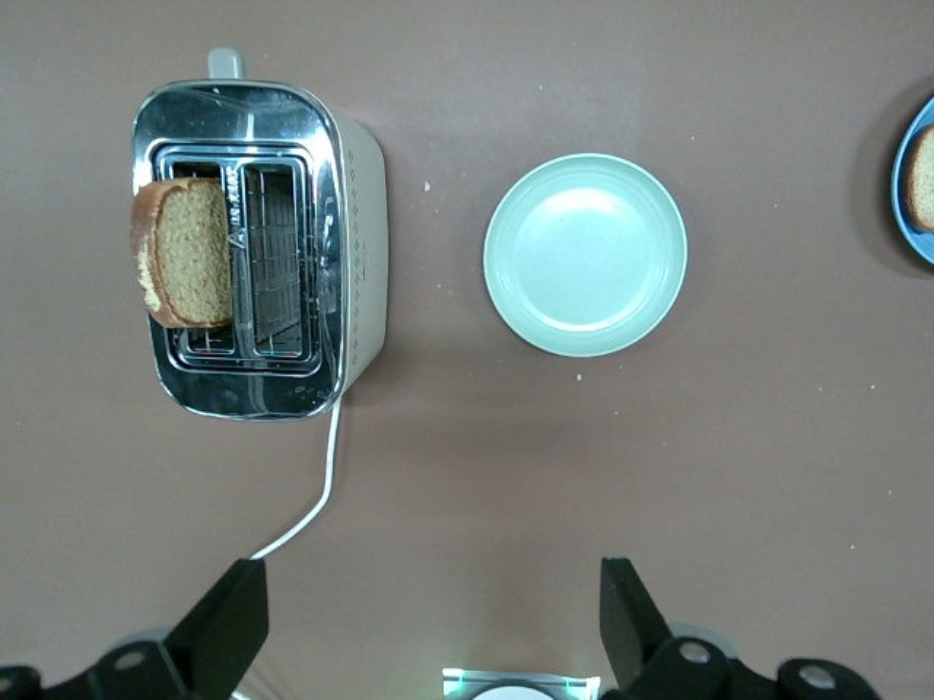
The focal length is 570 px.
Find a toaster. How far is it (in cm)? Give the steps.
Location: (299, 171)
Opposite edges: (260, 82), (260, 419)
Apparent size = 419 - 82 = 337 px
Actual size ≈ 24.3 cm
Depth = focal length · actual size / apparent size = 570 · 24.3 / 337 = 41.1 cm
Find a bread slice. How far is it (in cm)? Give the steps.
Location: (180, 218)
Opposite edges: (175, 180), (185, 325)
Apparent size = √((185 - 175)² + (325 - 180)²) = 145 px
Actual size ≈ 9.9 cm
Depth = focal length · actual size / apparent size = 570 · 9.9 / 145 = 38.9 cm
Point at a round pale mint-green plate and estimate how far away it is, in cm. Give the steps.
Location: (585, 251)
Opposite edges: (483, 255), (686, 255)
Apparent size = 686 - 483 = 203 px
Actual size ≈ 19.9 cm
Depth = focal length · actual size / apparent size = 570 · 19.9 / 203 = 55.9 cm
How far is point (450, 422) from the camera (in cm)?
62.8
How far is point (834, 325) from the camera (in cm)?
58.6
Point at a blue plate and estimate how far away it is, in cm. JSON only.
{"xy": [912, 232], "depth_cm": 54.9}
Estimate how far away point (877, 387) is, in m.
0.599
